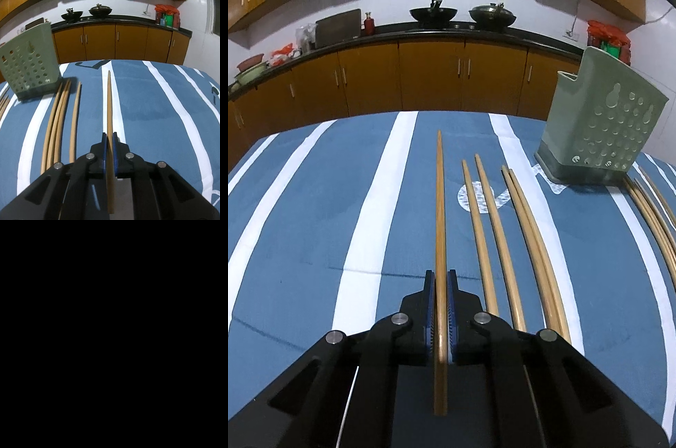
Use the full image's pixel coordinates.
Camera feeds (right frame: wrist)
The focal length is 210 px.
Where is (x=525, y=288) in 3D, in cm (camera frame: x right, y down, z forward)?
(4.9, 4.3, 13.2)

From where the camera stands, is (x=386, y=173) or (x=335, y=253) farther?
(x=386, y=173)

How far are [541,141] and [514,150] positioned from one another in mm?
36

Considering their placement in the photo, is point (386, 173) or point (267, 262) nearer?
point (267, 262)

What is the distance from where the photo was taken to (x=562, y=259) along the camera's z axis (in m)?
0.146

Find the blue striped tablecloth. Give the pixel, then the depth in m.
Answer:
(303, 214), 0.157 m

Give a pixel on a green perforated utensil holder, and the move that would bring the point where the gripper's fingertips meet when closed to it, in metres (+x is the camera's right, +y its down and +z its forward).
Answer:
[599,123], offset (0.145, -0.126, 0.015)

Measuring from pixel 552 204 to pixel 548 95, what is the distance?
54.96 inches

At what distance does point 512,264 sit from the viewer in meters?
0.143

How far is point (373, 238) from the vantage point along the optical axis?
148mm

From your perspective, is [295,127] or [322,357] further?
[295,127]

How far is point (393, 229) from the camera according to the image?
0.506ft

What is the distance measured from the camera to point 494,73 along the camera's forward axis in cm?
104.4

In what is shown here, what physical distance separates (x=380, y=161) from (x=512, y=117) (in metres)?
0.216

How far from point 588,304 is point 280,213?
10.76 inches

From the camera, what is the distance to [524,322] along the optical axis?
115 mm

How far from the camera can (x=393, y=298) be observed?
12.3 cm

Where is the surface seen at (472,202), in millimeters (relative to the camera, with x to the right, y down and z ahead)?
(17, -17, 173)

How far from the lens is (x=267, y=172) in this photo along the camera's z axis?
194mm

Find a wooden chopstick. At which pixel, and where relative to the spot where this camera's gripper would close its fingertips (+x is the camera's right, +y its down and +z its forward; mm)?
(440,206), offset (-2, -48, 38)
